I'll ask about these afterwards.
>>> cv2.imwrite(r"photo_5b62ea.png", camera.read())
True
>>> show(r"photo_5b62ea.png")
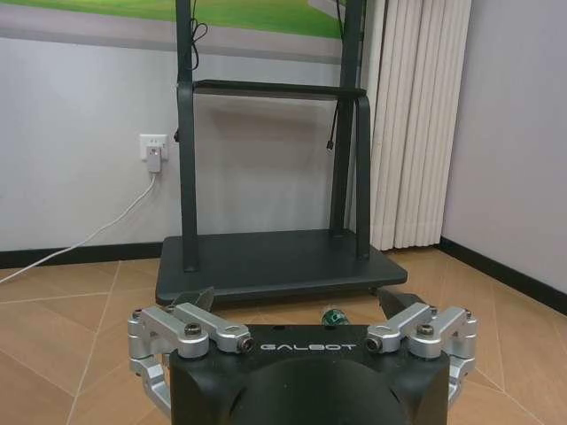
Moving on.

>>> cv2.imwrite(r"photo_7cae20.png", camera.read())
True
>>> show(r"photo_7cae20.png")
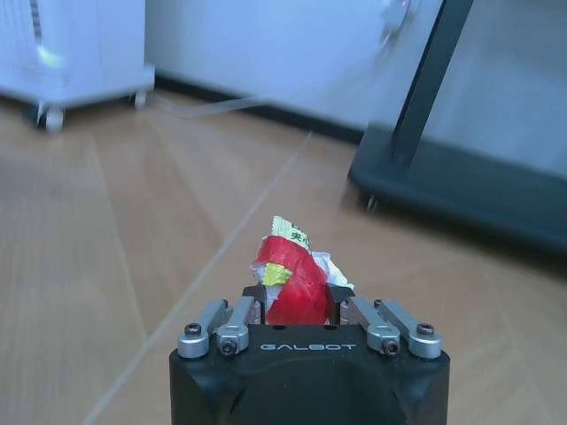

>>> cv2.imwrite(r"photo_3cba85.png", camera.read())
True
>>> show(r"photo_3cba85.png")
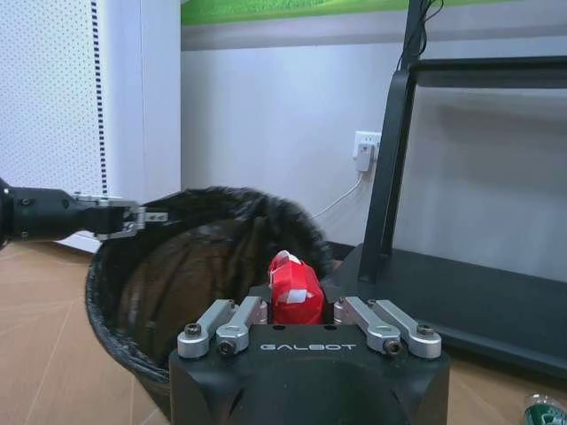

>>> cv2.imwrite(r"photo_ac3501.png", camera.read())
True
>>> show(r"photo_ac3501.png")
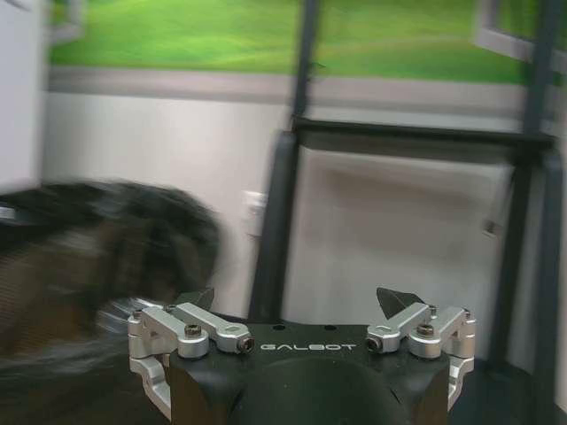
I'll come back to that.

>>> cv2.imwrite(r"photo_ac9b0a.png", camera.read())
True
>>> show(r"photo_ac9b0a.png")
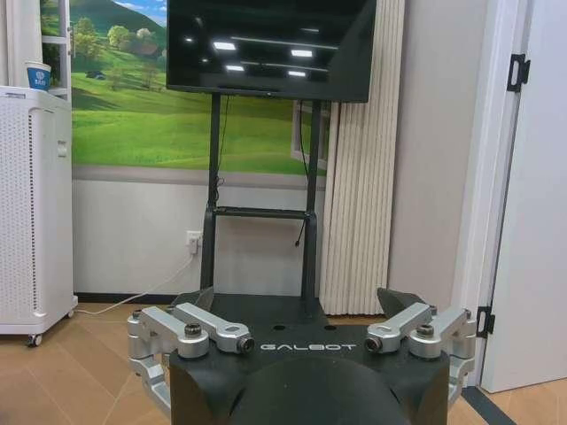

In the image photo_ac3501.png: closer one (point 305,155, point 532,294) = point 532,294
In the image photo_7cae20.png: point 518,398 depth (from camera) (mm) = 361
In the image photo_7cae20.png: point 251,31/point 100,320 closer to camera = point 100,320
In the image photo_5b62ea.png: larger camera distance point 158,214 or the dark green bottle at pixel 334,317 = point 158,214
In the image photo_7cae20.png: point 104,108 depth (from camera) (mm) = 853
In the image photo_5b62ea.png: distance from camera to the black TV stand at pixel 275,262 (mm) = 1035
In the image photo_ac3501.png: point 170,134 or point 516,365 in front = point 516,365
